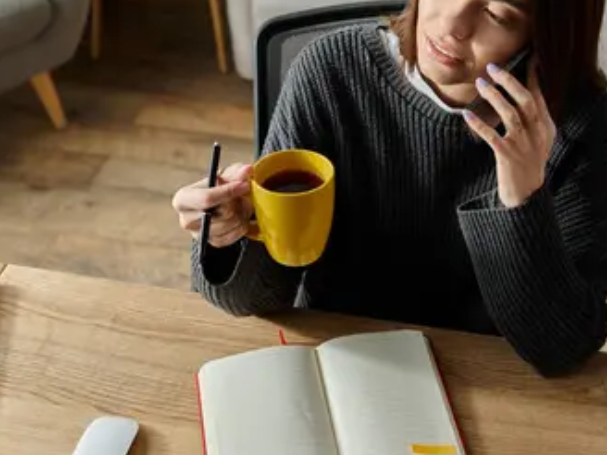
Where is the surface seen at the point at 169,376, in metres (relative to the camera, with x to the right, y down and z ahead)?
(-0.15, 0.16, 1.17)

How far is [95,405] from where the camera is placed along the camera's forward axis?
114 cm

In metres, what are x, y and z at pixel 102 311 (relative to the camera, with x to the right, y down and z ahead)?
(-0.23, 0.10, 1.25)

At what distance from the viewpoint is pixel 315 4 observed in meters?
2.56

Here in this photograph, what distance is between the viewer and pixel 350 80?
4.13 feet

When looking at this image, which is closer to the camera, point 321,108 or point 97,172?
point 321,108

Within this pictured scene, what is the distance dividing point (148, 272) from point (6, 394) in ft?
4.00

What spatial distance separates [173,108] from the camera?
9.44ft

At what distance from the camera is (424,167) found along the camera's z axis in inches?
49.8

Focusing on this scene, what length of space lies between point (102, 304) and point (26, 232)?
4.27 feet

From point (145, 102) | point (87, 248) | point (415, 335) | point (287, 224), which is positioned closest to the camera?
point (287, 224)

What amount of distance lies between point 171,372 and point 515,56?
50 centimetres

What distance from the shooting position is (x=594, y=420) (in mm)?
1114

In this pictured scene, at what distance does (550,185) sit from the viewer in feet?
3.97

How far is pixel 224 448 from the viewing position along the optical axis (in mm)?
1075

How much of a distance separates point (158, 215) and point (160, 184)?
0.42ft

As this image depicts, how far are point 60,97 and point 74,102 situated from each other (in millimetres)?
56

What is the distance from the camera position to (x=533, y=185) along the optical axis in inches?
43.0

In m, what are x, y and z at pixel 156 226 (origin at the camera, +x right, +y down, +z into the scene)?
(-0.34, 0.00, 2.49)

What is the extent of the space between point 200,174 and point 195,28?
0.77m

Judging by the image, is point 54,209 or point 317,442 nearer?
point 317,442

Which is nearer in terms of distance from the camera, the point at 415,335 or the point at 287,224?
the point at 287,224

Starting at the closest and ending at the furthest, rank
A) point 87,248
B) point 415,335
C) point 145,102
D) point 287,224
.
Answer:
point 287,224
point 415,335
point 87,248
point 145,102
